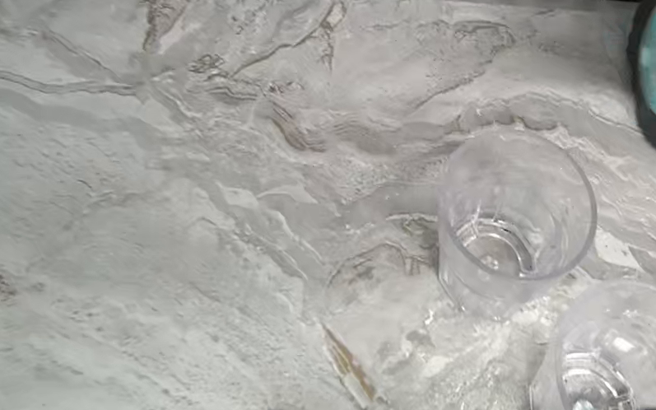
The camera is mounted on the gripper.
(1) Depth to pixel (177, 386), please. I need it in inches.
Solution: 13.3 in.
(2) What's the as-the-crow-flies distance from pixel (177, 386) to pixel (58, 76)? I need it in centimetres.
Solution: 22.9 cm.
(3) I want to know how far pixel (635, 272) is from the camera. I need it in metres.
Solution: 0.344 m.
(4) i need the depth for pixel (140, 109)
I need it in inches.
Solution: 16.7 in.
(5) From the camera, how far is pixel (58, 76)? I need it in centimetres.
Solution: 44.0 cm.
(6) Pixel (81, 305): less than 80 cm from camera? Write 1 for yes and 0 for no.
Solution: 1
